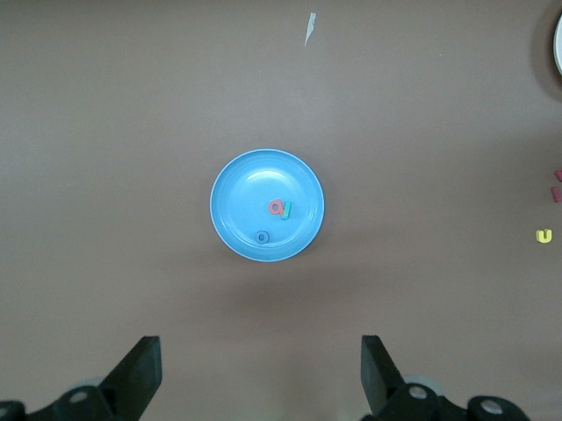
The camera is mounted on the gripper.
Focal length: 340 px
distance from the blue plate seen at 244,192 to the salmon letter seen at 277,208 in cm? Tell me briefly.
Close to 6.4 cm.

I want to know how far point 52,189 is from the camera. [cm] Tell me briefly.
Looks like 60.8 cm.

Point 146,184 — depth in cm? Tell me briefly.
The camera is 60.7 cm from point 146,184.

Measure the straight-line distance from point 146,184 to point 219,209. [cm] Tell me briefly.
Roughly 14.0 cm in a straight line.

